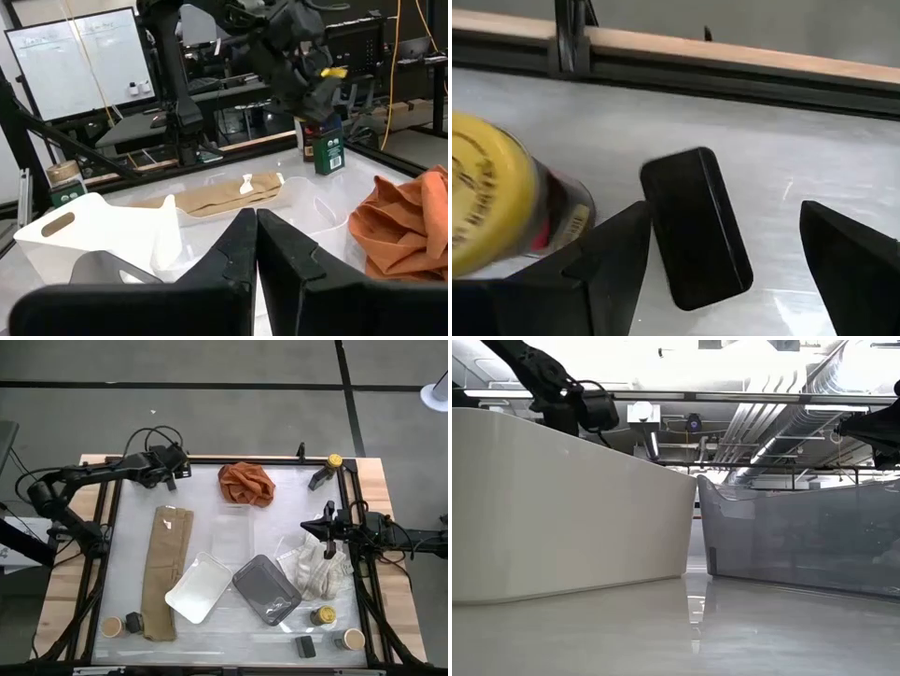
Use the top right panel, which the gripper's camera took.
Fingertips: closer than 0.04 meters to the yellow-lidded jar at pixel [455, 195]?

No.

